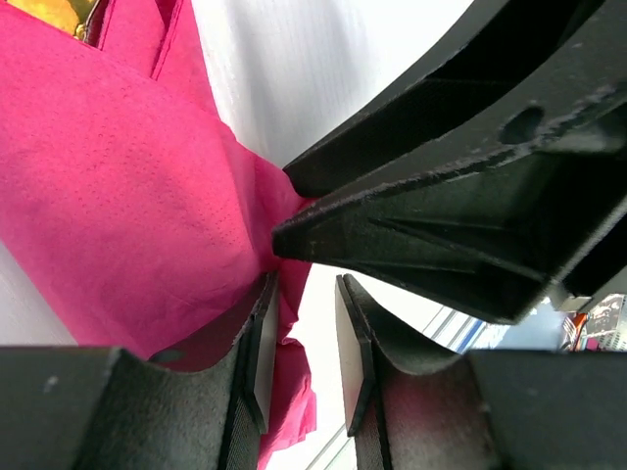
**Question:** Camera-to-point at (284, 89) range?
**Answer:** 0.139 metres

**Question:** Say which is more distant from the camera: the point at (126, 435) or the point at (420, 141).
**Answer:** the point at (420, 141)

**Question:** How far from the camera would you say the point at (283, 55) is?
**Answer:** 0.135 metres

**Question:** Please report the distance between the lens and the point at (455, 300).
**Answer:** 0.117 metres

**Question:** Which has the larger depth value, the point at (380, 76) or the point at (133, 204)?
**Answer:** the point at (380, 76)

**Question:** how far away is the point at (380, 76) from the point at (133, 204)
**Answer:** 0.124 metres

